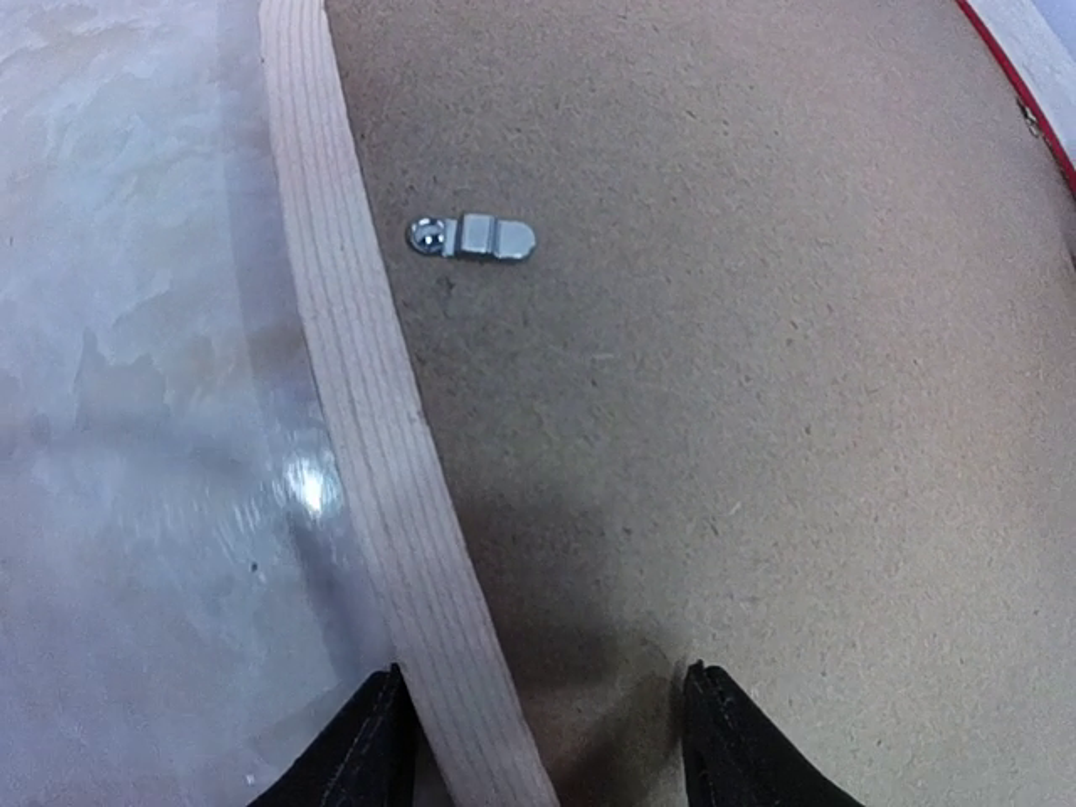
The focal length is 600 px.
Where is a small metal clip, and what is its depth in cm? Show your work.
Pixel: (476, 236)
Opposite edges: (409, 230), (535, 241)
Apparent size = sqrt((535 - 409)**2 + (241 - 230)**2) = 126 px
Actual size ~ 2.6 cm
Distance from the camera = focal length * actual size / apparent size = 600 * 2.6 / 126 = 12.4 cm
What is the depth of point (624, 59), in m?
0.139
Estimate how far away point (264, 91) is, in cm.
11.7
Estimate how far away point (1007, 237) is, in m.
0.167
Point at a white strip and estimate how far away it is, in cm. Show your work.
Pixel: (412, 547)
Opposite edges: (327, 426), (419, 399)
Apparent size = sqrt((419 - 327)**2 + (426 - 399)**2) = 96 px
Actual size ~ 1.7 cm
Distance from the camera = focal length * actual size / apparent size = 600 * 1.7 / 96 = 10.6 cm
